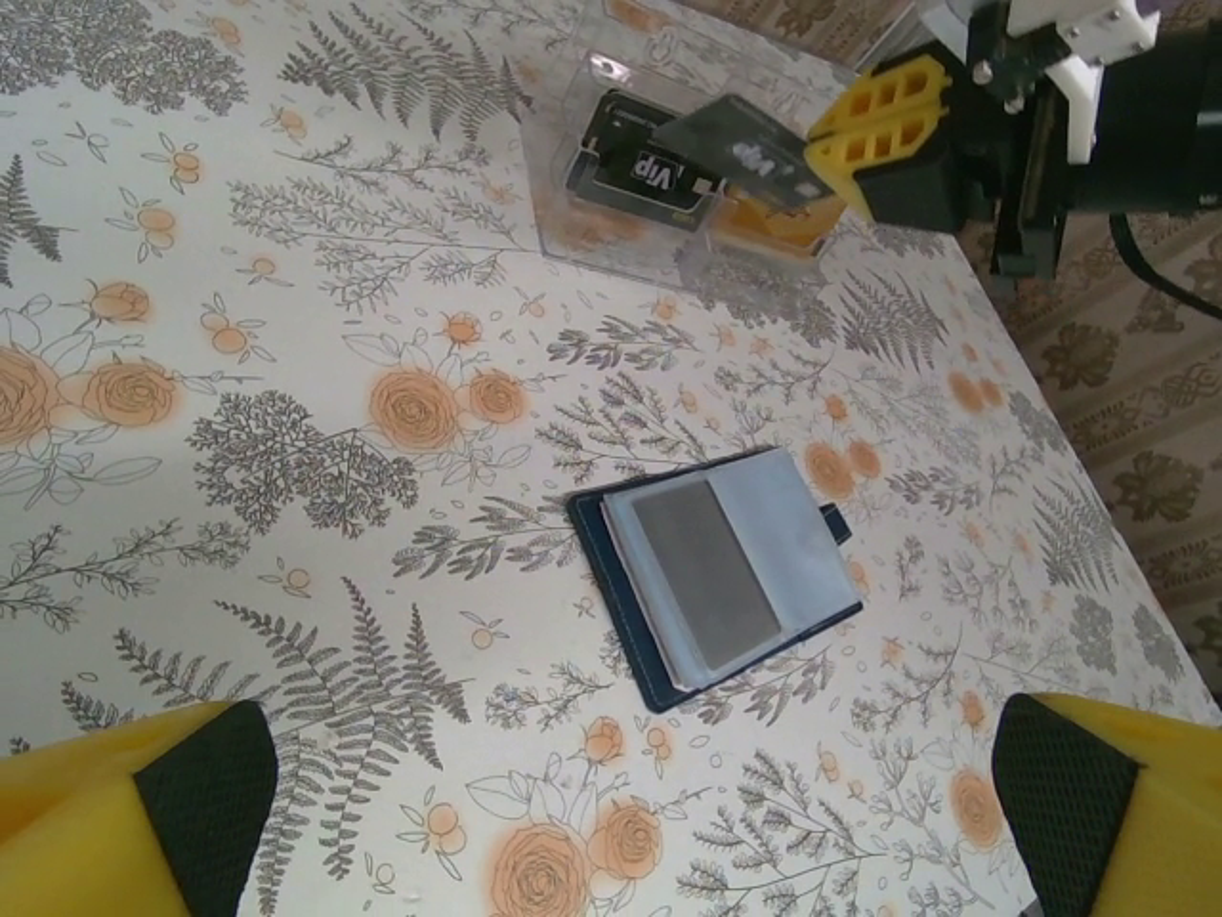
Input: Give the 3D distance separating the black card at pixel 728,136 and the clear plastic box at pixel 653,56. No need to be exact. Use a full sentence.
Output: Measured point to point, the black card at pixel 728,136 and the clear plastic box at pixel 653,56 are 13 inches apart.
